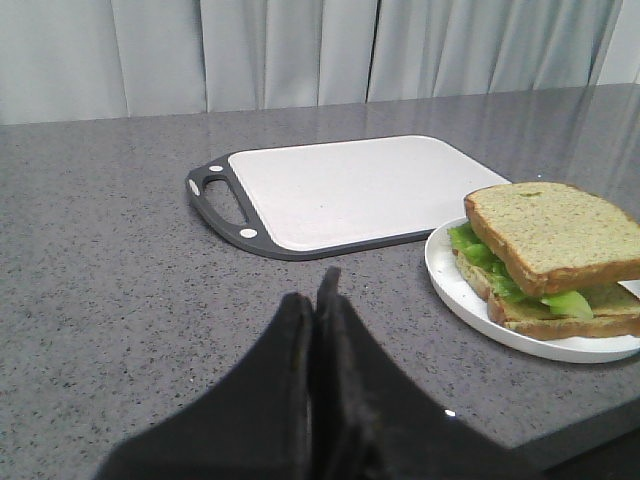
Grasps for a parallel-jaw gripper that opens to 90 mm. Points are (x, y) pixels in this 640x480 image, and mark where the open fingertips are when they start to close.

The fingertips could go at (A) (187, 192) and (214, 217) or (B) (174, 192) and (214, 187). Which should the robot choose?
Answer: B

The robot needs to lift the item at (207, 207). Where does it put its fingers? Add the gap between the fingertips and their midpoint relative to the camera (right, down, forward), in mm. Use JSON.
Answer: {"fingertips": [[176, 201], [214, 196]], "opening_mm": 37, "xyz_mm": [-124, -19, 490]}

